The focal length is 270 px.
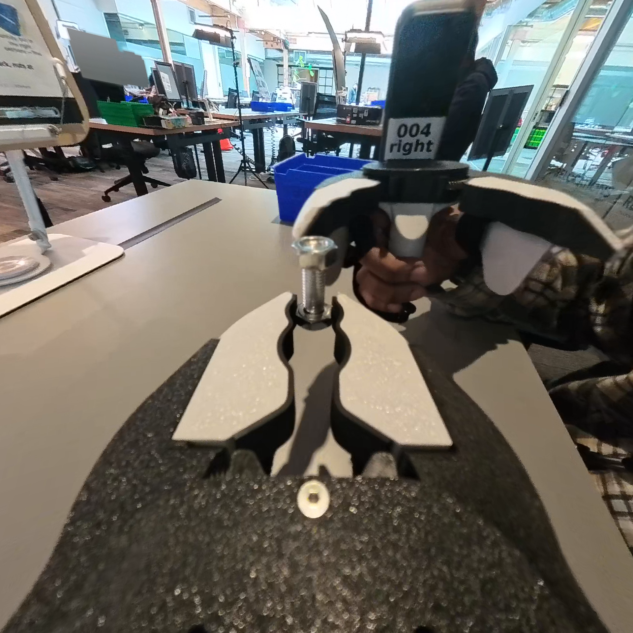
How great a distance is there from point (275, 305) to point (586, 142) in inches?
164.89

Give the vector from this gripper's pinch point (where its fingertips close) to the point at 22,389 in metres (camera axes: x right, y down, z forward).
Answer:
(-0.248, 0.071, 0.081)

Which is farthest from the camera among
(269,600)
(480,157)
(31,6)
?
(480,157)

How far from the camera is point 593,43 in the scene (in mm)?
2618

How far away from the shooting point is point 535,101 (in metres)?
3.65

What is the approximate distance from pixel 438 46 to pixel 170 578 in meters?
0.25

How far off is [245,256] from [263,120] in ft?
12.42

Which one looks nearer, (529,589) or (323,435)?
(529,589)

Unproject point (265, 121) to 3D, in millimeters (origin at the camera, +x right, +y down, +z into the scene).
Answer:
(-644, -2480, 3377)

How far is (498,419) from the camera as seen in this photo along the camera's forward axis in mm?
233

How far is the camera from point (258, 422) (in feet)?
0.22

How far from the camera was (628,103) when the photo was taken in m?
2.29

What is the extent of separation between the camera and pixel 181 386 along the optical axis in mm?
76

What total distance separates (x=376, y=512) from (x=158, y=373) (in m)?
0.25

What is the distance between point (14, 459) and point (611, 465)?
43.9cm

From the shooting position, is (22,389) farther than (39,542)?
Yes

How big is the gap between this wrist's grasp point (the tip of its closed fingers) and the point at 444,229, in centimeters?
13.2

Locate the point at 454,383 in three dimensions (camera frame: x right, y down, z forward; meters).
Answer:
(0.041, 0.020, 0.079)

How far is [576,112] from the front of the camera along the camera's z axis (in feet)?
9.23

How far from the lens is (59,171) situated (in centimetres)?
340.4

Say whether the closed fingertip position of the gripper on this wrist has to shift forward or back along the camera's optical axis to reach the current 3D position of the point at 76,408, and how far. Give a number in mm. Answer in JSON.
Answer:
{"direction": "forward", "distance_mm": 71}

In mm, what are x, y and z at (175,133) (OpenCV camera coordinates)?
(-1098, -1420, 2063)

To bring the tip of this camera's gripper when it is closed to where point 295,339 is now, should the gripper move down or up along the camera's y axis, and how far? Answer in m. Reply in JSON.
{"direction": "down", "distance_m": 0.035}

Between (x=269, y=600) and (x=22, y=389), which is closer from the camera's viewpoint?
(x=269, y=600)

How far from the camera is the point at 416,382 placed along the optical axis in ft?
0.26

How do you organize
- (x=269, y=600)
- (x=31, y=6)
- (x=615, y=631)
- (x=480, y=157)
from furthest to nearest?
1. (x=480, y=157)
2. (x=31, y=6)
3. (x=615, y=631)
4. (x=269, y=600)

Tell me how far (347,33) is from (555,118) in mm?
2664
